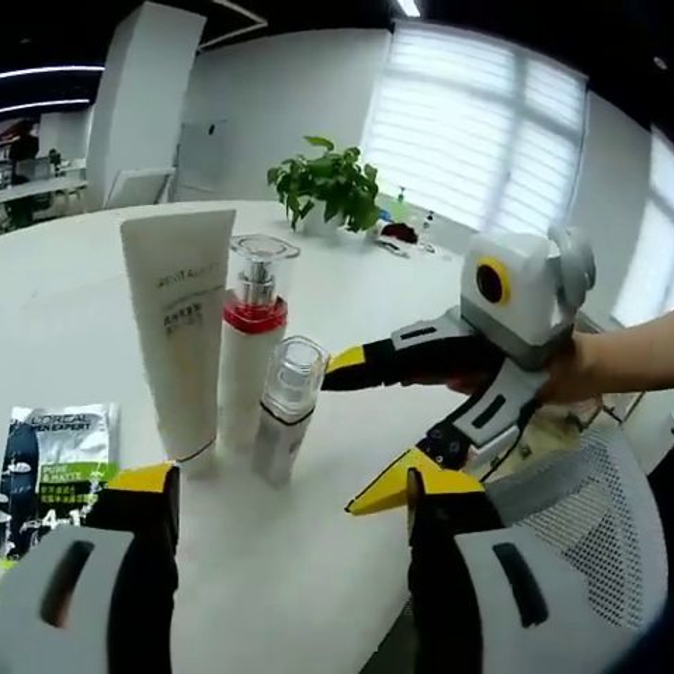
- Sweeping upward from the bottom border of the picture, would the green potted plant be reached before the small bottle @ (295, 375)?
[A] no
[B] yes
- [A]
- Trimming the image from the top edge downward, which of the small bottle @ (295, 375) or the white tube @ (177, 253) stays visible longer?
[A] the white tube
[B] the small bottle
- [B]
- If a person has spotted the small bottle @ (295, 375), is looking rightward in the picture the right advice for finding the white tube?
[A] no
[B] yes
- [A]
- From the camera's view, which side of the white tube should you push, right or left, to slide it away from the small bottle @ (295, 375)?
[A] right
[B] left
- [A]
